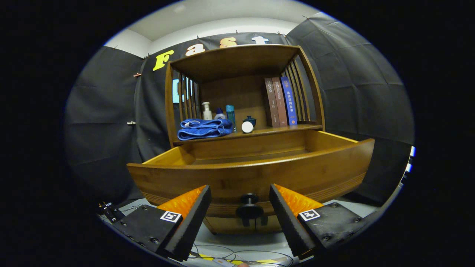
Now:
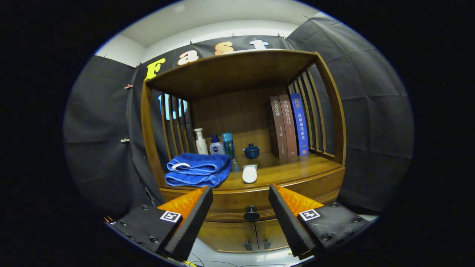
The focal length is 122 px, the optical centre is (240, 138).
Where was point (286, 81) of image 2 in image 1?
[279, 68]
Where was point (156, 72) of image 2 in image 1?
[165, 62]
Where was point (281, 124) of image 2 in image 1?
[273, 98]
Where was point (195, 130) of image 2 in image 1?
[203, 104]
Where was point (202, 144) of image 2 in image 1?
[208, 114]
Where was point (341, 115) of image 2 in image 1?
[316, 86]
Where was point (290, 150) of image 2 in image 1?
[281, 119]
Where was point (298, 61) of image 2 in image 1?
[286, 52]
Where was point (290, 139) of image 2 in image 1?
[281, 110]
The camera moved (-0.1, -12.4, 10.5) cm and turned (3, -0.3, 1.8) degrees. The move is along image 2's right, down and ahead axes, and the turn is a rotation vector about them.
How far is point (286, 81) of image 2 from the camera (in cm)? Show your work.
Match in image 1: (279, 68)
Lens distortion: too large to triangulate
Estimated depth ~ 46.8 cm
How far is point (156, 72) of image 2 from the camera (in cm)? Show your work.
Match in image 1: (165, 62)
Lens distortion: too large to triangulate
Estimated depth ~ 88.9 cm
